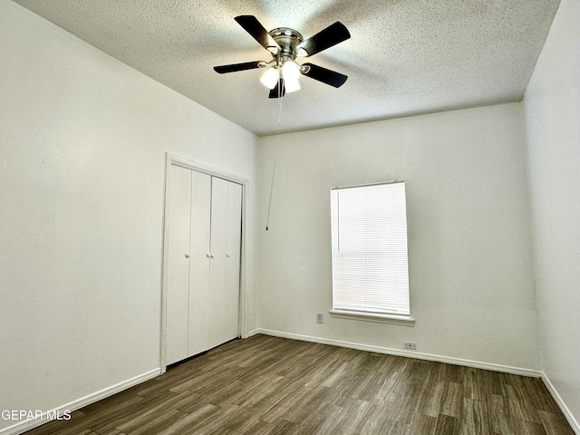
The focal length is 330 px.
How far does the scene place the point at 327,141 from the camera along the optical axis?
4.21m

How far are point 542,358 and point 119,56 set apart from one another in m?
4.52

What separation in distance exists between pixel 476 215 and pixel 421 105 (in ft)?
4.23

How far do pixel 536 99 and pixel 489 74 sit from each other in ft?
1.39

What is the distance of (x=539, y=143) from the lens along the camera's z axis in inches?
106

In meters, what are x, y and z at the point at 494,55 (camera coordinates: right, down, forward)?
(1.60, -1.27, 2.56)

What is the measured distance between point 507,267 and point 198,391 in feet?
10.1

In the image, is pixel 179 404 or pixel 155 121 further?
pixel 155 121

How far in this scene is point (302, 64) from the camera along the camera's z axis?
2506 millimetres

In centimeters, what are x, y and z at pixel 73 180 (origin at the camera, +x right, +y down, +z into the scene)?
(-157, -27, 237)

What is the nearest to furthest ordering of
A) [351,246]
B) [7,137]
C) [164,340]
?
[7,137] < [164,340] < [351,246]

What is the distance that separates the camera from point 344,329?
391 centimetres

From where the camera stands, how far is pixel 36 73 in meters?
2.18

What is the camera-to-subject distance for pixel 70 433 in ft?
6.68

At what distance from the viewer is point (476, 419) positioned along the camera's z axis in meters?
2.29

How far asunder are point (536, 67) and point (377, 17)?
1514mm

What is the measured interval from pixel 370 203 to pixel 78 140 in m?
2.94

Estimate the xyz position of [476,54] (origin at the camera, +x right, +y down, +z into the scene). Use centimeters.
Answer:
(146, -127, 255)

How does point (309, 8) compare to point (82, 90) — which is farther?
point (82, 90)

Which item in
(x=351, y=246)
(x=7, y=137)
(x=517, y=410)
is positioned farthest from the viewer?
(x=351, y=246)

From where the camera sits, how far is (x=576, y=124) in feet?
6.08

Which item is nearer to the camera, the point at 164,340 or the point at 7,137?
the point at 7,137

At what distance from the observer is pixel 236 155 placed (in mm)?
4152
